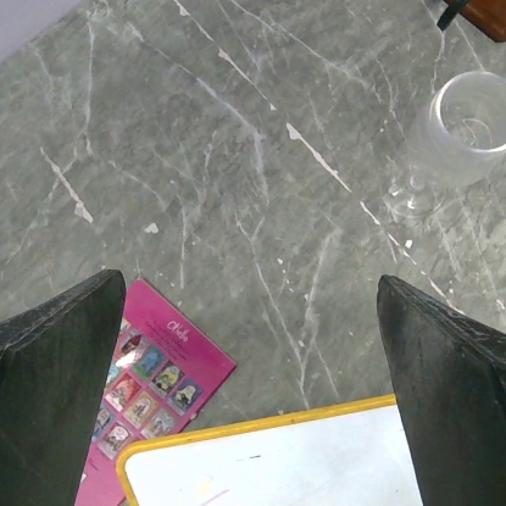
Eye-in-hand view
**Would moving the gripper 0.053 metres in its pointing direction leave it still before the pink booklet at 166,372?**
yep

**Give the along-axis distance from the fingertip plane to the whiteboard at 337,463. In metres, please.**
~0.005 metres

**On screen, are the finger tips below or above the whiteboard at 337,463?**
above

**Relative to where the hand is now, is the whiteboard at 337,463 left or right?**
right

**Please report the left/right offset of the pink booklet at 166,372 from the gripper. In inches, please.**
left by 3.4 inches

